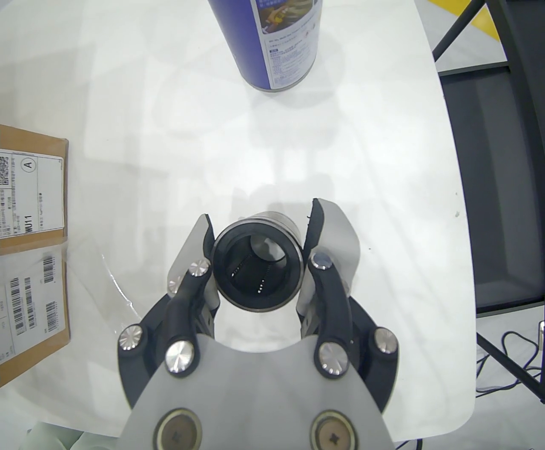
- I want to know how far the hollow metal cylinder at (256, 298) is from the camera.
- It's about 105 millimeters away.
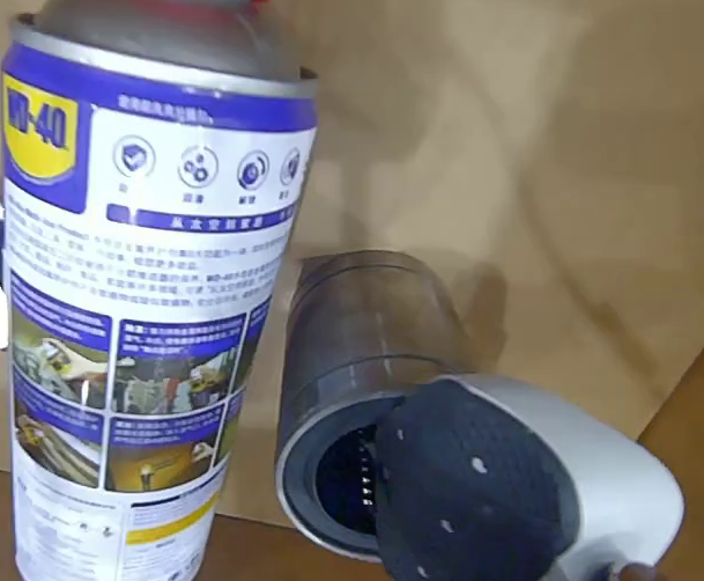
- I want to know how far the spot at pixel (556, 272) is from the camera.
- It's about 173 millimeters away.
